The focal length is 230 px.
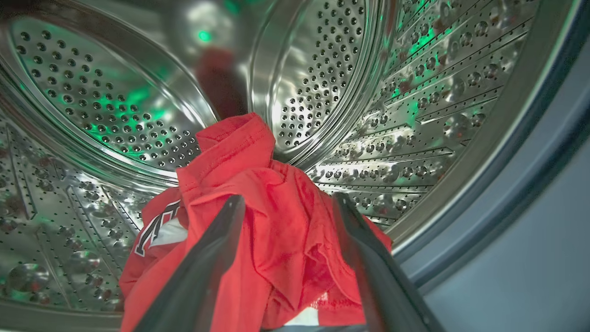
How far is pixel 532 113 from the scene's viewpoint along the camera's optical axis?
104mm

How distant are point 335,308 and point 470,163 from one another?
0.11 m

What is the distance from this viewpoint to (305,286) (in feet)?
0.43

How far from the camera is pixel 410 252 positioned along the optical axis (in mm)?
138

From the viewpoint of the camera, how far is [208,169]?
5.71 inches

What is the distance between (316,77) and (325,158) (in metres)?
0.13

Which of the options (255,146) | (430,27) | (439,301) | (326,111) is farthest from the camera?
(326,111)

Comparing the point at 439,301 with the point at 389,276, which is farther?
the point at 439,301

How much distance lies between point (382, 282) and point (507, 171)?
9.8 centimetres

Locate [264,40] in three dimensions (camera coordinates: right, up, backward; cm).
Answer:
(-4.0, 16.2, -28.8)

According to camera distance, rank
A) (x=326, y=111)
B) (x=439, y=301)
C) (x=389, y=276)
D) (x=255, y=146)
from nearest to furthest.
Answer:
(x=389, y=276) < (x=439, y=301) < (x=255, y=146) < (x=326, y=111)

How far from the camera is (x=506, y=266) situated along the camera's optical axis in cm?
10.0

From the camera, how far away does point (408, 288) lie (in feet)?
0.20

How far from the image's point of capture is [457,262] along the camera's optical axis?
115 mm

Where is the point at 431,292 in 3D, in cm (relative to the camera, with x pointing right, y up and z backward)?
(7.1, -6.6, -11.8)

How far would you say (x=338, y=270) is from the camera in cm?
12.5

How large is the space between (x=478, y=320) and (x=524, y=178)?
0.07 meters

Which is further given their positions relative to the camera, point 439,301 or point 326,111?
point 326,111

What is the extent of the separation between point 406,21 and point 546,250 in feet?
0.94

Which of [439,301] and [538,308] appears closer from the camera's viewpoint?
[538,308]

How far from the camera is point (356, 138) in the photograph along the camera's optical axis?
0.34m

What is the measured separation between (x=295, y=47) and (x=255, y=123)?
0.605 feet

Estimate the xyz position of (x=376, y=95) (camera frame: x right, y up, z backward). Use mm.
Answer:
(119, 102, -327)
